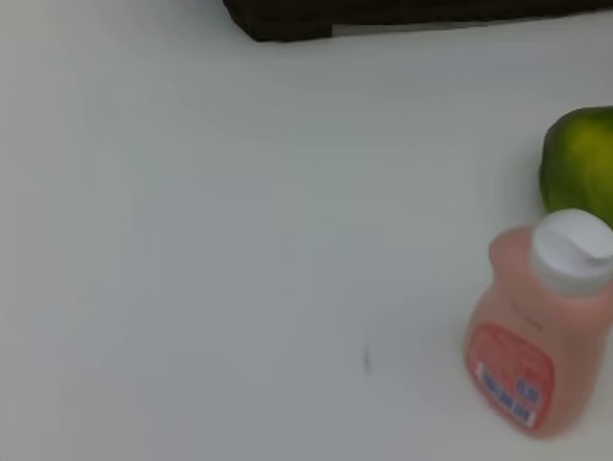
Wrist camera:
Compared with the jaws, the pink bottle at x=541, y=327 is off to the right.
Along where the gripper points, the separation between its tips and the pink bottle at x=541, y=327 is 20.2 cm.
